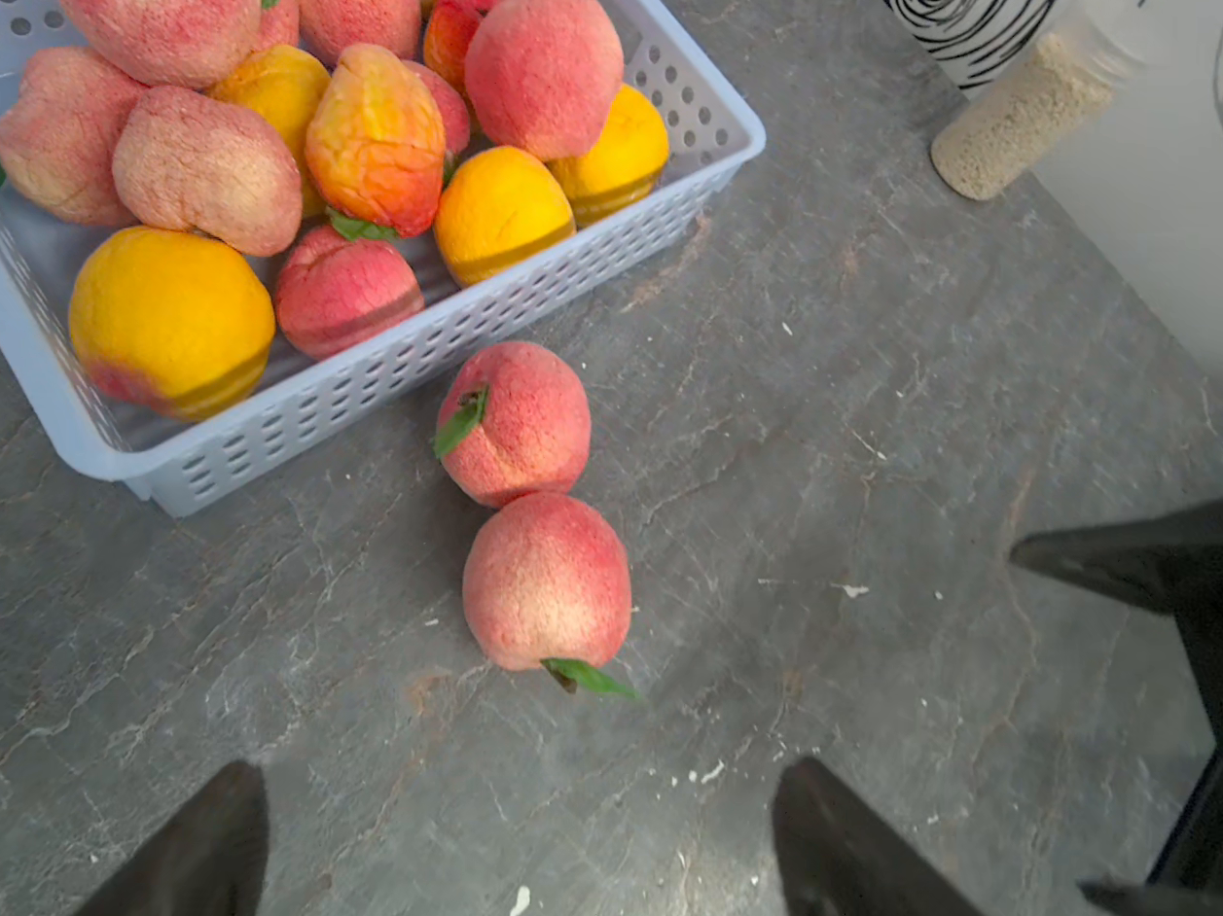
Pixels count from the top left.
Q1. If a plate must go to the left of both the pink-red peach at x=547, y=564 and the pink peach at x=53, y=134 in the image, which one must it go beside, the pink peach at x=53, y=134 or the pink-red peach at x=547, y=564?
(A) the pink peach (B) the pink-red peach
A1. (A) the pink peach

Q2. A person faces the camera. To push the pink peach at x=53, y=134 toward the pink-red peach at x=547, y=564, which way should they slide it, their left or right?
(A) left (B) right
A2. (A) left

